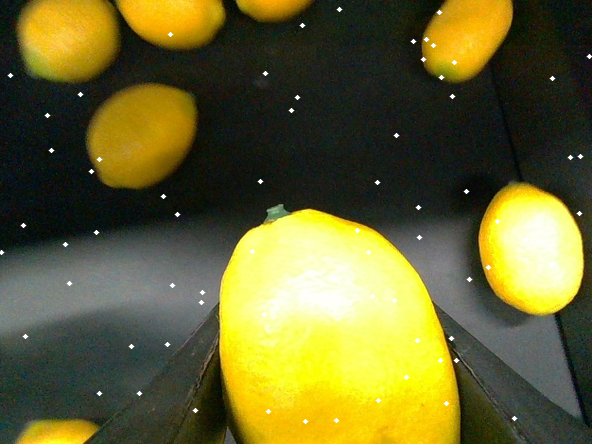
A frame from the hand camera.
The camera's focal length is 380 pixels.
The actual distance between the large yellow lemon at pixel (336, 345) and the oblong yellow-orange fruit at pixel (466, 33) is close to 11.8 inches.
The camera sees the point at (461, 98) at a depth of 12.4 inches.
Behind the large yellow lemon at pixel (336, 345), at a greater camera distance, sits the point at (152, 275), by 8.4 inches.
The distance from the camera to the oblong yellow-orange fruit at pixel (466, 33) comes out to 11.2 inches.
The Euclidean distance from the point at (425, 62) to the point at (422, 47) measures 0.6 inches.
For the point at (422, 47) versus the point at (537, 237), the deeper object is the point at (422, 47).
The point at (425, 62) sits 12.4 inches from the camera.
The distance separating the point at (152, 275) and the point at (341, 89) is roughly 8.6 inches.
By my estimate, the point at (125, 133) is 10.6 inches from the camera.
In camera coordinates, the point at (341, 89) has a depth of 12.9 inches.
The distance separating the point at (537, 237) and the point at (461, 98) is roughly 5.6 inches.
